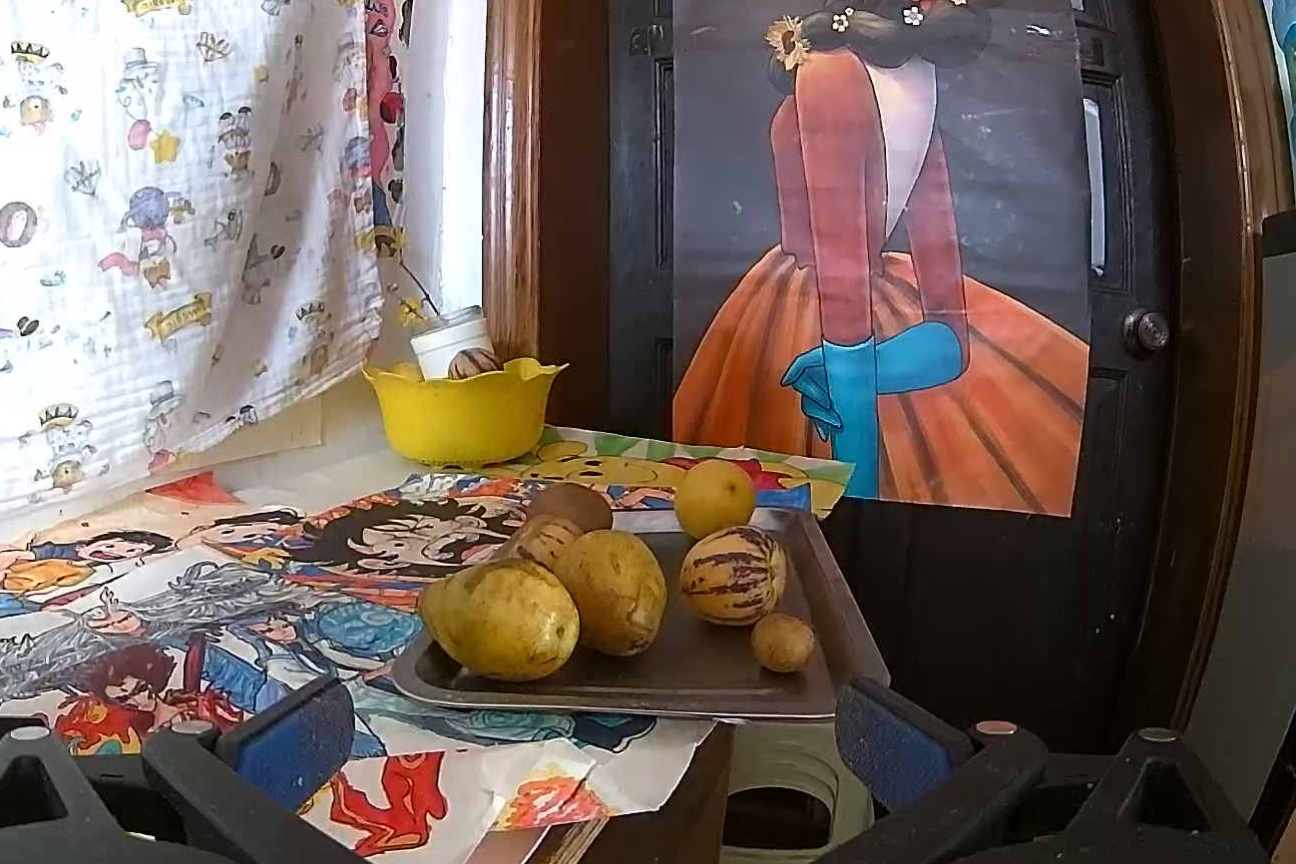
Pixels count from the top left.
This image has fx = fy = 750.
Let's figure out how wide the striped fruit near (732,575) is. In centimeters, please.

Somewhere near 5.2 centimeters.

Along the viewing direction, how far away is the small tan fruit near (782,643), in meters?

Depth: 0.302 meters.

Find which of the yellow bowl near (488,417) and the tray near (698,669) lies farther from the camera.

The yellow bowl is the more distant one.

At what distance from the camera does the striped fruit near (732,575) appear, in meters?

I'd say 0.343 meters.

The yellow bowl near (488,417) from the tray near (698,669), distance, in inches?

They're about 17.8 inches apart.

